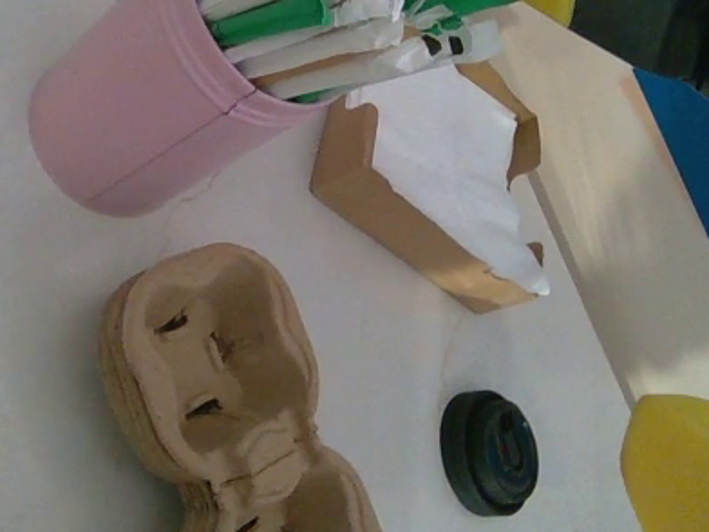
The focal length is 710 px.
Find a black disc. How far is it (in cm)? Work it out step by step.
Pixel: (491, 455)
Opposite edges: (489, 391), (489, 516)
Size in pixels = 516 - 391 = 125 px
Real size ≈ 8.7 cm
Depth = focal length · real size / size in pixels = 710 · 8.7 / 125 = 49.4 cm
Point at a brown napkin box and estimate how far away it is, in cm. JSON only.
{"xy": [436, 172], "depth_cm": 59.6}
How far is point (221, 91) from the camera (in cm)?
29.8
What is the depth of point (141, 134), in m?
0.340
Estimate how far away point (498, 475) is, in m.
0.508
